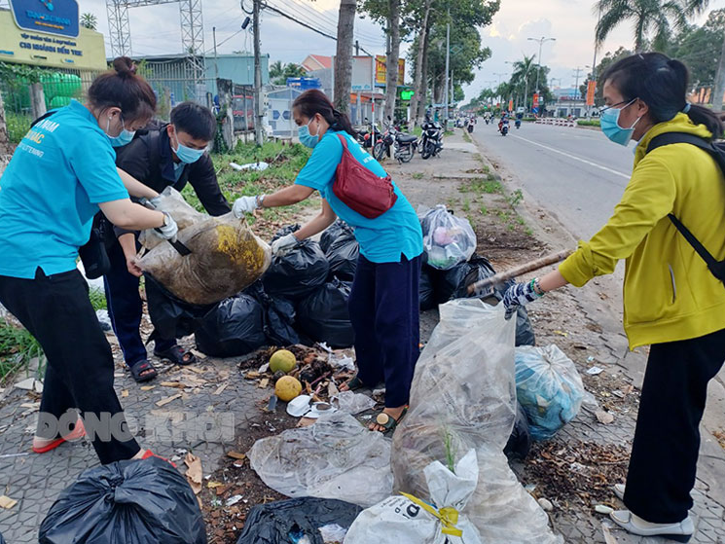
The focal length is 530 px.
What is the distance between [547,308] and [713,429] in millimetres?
1799

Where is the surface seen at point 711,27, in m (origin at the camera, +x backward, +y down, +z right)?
(-48.72, -22.51, 32.19)

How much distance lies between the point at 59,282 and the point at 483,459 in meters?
1.79

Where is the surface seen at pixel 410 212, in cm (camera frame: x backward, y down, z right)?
(-286, -32, 26)

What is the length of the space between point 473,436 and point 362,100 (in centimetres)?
4209

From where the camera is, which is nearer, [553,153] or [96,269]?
[96,269]

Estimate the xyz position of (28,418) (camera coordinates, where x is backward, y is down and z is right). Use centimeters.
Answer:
(-304, 83, -188)

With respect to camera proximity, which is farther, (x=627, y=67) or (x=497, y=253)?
(x=497, y=253)

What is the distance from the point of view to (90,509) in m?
1.61

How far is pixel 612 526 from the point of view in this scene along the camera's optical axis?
2.22 meters

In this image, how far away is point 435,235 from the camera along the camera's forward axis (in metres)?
4.26

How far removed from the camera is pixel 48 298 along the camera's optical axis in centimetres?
214

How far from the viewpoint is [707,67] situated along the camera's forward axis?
1977 inches

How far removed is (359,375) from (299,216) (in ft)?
17.5

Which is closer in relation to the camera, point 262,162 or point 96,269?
point 96,269

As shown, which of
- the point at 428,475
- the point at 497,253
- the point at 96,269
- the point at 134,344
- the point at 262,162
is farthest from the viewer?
the point at 262,162

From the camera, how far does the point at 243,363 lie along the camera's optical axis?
3.57 meters

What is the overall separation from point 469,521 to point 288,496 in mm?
929

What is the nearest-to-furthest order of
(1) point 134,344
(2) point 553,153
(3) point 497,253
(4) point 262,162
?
(1) point 134,344 → (3) point 497,253 → (4) point 262,162 → (2) point 553,153

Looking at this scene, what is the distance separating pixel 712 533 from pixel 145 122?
2962mm

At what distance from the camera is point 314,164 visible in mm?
2688

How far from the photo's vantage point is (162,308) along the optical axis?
3111mm

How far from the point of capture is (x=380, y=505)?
170 centimetres
